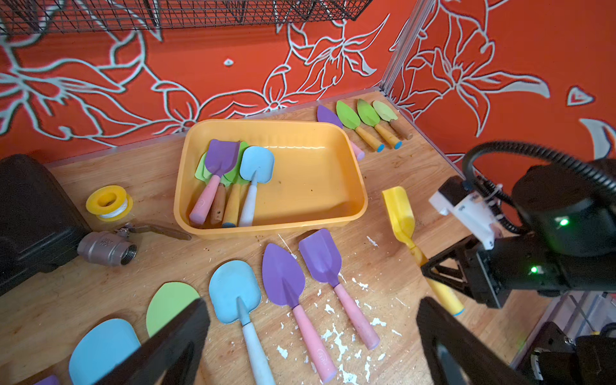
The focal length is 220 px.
Need depth of the purple shovel at x=222, y=158 from the camera.
A: 13.3 cm
B: 30.8 cm
C: 47.0 cm
D: 20.2 cm
C
Check if the spot at pixel x=306, y=67 is closer to camera than the blue shovel at x=256, y=162.
A: No
B: Yes
A
Measure the straight-line distance from the purple shovel at x=222, y=158 to the blue shovel at x=256, y=162.
A: 3.6 cm
B: 7.3 cm
B
Estimate depth: the spot at pixel x=452, y=200.
A: 57.0 cm
B: 28.4 cm
C: 14.1 cm
B
I need to know: is the spot at pixel x=124, y=343 over 20 cm from the camera?
A: No
B: Yes
B
What's the depth of the spot at pixel x=70, y=294 in this frame?
A: 23.2 cm
B: 32.6 cm
B
How far into the scene is the spot at pixel x=436, y=368, counting from the camera?
A: 37.4 cm
B: 8.1 cm
C: 80.1 cm
D: 17.4 cm
B
